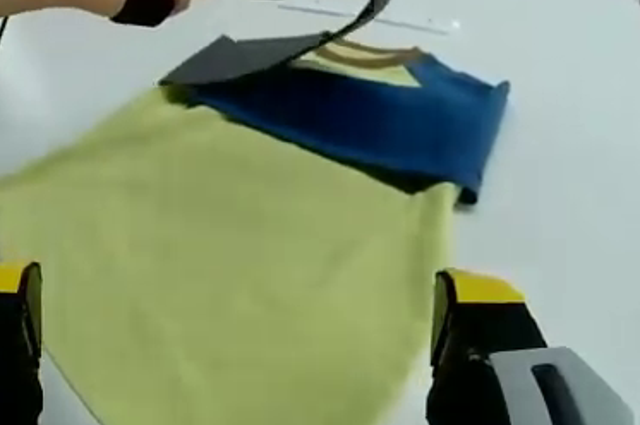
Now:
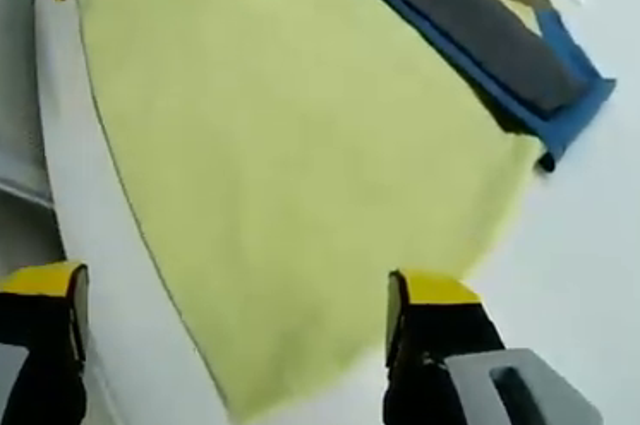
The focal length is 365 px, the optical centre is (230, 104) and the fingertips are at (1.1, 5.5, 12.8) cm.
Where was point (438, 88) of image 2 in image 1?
[331, 185]
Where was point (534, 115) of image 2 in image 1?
[436, 163]
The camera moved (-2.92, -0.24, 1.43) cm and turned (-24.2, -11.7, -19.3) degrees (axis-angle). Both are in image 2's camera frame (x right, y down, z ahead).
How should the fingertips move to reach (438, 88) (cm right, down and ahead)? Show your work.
Match in image 1: (331, 185)
Lens distortion: too large to triangulate
Depth by eye ≈ 21.8 cm
Right of the camera ≈ 14.1 cm
Down from the camera ≈ -1.1 cm
From the fingertips = (right, down, depth) − fingertips = (14.1, -1.1, 21.8) − (1.1, 5.5, 12.8) = (13.0, -6.6, 9.0) cm
Would the fingertips close on that exact spot? no
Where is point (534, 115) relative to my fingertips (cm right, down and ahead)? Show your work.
Match in image 1: (436, 163)
Lens distortion: too large to triangulate
Depth by eye ≈ 18.7 cm
Right of the camera ≈ 21.0 cm
Down from the camera ≈ 0.8 cm
From the fingertips = (right, down, depth) − fingertips = (21.0, 0.8, 18.7) − (1.1, 5.5, 12.8) = (19.9, -4.7, 5.9) cm
Would the fingertips close on that exact spot? no
